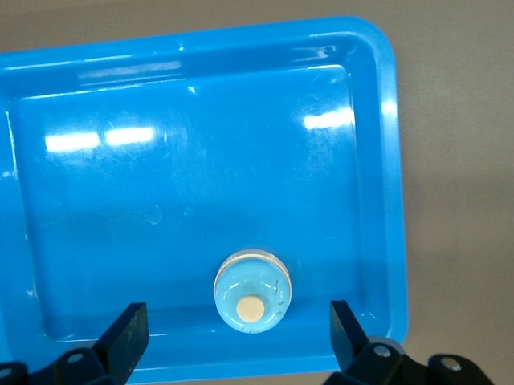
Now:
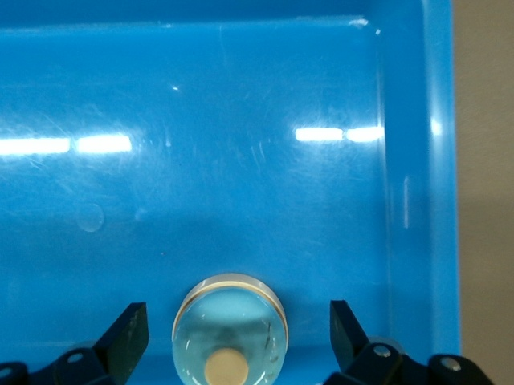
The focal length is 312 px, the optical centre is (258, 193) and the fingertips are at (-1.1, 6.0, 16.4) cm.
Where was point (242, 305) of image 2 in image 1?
[259, 269]
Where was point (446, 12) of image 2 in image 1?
[391, 66]
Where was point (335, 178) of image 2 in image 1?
[321, 180]
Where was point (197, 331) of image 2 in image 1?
[230, 286]
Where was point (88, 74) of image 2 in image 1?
[145, 116]
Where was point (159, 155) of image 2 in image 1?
[197, 170]
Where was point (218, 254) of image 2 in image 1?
[242, 236]
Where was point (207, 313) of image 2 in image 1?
[236, 275]
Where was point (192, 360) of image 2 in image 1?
[228, 304]
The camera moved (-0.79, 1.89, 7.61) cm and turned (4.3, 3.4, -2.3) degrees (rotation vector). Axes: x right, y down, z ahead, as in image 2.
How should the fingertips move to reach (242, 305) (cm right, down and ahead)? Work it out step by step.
Same point in image 1: (259, 269)
Lens distortion: small
Without the rotation = (259, 269) rotated by (-4.3, -3.4, 2.3) degrees = (237, 294)
Shift in y = 294 − 305 = -11 px
Pixels from centre = 294 − 193 = 101 px
Depth = (focal length × move down − pixels from centre × move ahead) / shift = (312 × 1.89 − 101 × 7.61) / (-11) = (589.68 − 768.61) / (-11) = -178.93 / (-11) = 16.3 cm
Right of the camera = (x − centre x) × depth / focal length = (242 − 258) × 16.3 / 312 = -0.8 cm
Down from the camera = (y − centre y) × depth / focal length = (305 − 193) × 16.3 / 312 = 5.9 cm
From the fingertips = (right, down, depth) − fingertips = (-0.8, 5.9, 16.3) − (-1.1, 6.0, 16.4) = (0.3, -0.1, -0.1) cm
Is that point where the fingertips would close? yes
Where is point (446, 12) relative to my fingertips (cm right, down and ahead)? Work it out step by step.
Same point in image 1: (391, 66)
Lens distortion: small
Without the rotation = (391, 66) rotated by (-4.3, -3.4, 2.3) degrees = (371, 100)
Shift in y = 100 − 12 = 88 px
Pixels from centre = 100 − 193 = -93 px
Depth = (focal length × move down − pixels from centre × move ahead) / shift = (312 × 1.89 − (-93) × 7.61) / 88 = (589.68 − (-707.73)) / 88 = 1297.41 / 88 = 14.7 cm
Right of the camera = (x − centre x) × depth / focal length = (446 − 258) × 14.7 / 312 = 8.9 cm
Down from the camera = (y − centre y) × depth / focal length = (12 − 193) × 14.7 / 312 = -8.5 cm
From the fingertips = (right, down, depth) − fingertips = (8.9, -8.5, 14.7) − (-1.1, 6.0, 16.4) = (10.0, -14.5, -1.7) cm
Is that point where the fingertips would close? no
